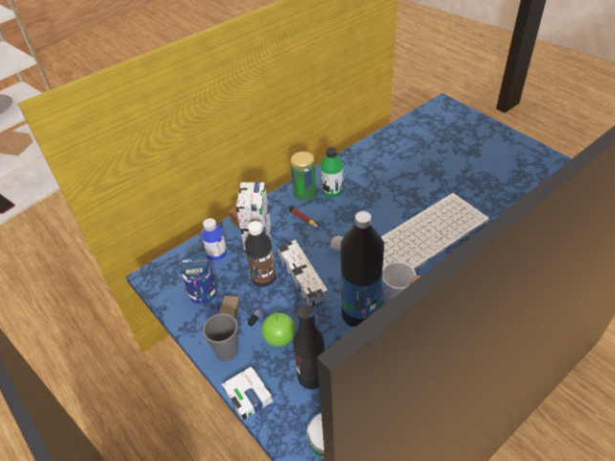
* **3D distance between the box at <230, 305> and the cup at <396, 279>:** 39 cm
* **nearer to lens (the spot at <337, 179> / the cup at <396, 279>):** The cup at <396, 279>
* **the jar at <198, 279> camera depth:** 125 cm
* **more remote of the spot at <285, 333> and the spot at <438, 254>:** The spot at <438, 254>
